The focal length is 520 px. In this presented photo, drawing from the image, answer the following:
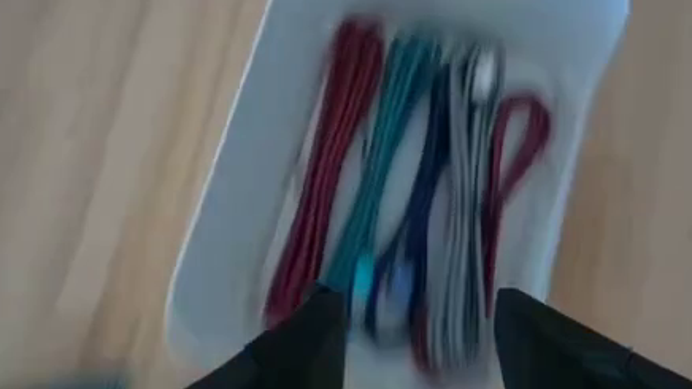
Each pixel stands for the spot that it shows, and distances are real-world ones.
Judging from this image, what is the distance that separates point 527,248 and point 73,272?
25.5 centimetres

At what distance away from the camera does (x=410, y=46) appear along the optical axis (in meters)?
0.29

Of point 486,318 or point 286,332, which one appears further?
point 486,318

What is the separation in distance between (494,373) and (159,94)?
251mm

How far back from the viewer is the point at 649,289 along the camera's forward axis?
0.26m

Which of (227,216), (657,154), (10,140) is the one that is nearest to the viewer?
(227,216)

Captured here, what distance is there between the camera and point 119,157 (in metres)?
0.31

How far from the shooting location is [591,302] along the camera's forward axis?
264 millimetres

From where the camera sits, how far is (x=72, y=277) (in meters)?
0.30

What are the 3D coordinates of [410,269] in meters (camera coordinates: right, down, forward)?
(0.033, 0.038, 0.260)

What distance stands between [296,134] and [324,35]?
5.6 centimetres

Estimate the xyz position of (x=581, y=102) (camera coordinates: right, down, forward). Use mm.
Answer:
(129, -50, 275)

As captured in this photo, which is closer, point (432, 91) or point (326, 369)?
point (326, 369)

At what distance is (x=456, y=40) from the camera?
287 mm

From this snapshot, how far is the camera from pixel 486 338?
253 millimetres

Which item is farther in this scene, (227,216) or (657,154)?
(657,154)

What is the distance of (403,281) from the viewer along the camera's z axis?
25.9 cm

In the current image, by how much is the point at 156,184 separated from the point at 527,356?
0.27 m

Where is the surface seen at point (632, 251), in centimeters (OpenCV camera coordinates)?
(15.7, 3.1, 26.8)

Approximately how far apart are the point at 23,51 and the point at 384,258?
264 millimetres

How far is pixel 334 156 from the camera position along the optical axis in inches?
10.83

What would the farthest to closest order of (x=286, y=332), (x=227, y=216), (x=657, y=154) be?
(x=657, y=154), (x=227, y=216), (x=286, y=332)

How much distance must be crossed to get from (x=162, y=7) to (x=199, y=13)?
0.02 metres
